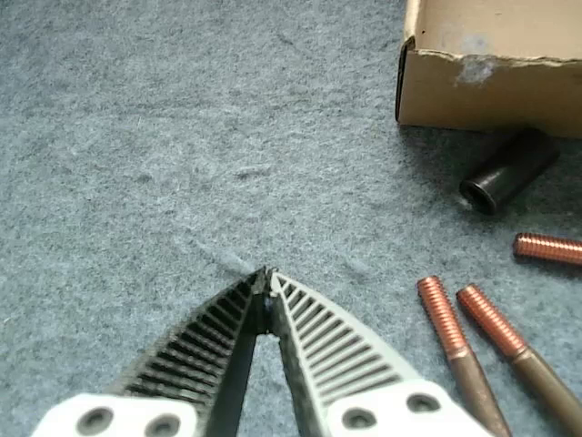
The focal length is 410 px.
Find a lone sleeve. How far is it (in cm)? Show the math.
Position in the image: (509, 170)
Endpoints: (494, 152), (524, 187)
Apparent size = sqrt((524 - 494)**2 + (187 - 152)**2) = 46 px
Physical size ~ 1.7 cm
Depth = focal length * physical size / apparent size = 410 * 1.7 / 46 = 15.2 cm
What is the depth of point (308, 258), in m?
0.17
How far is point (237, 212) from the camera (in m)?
0.19
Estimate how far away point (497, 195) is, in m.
0.15
